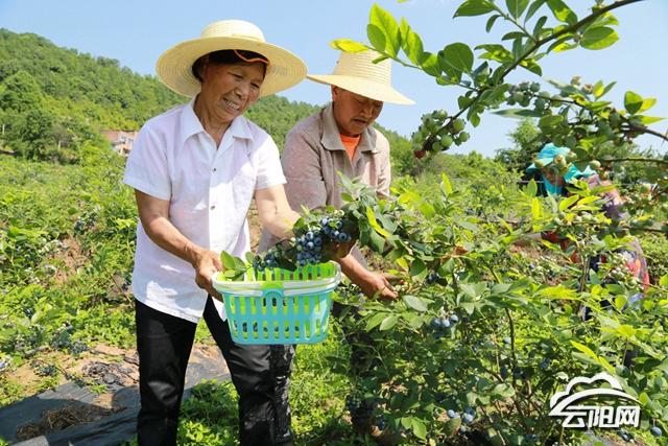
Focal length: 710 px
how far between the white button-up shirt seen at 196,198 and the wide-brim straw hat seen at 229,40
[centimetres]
47
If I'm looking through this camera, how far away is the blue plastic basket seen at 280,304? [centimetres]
191
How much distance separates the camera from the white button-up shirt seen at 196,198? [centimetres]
213
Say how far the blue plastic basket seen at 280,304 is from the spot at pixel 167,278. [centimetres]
43
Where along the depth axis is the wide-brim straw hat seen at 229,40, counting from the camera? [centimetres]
205
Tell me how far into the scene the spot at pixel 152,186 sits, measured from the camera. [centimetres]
204
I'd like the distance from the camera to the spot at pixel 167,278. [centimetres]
213
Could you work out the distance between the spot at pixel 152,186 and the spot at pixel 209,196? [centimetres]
17
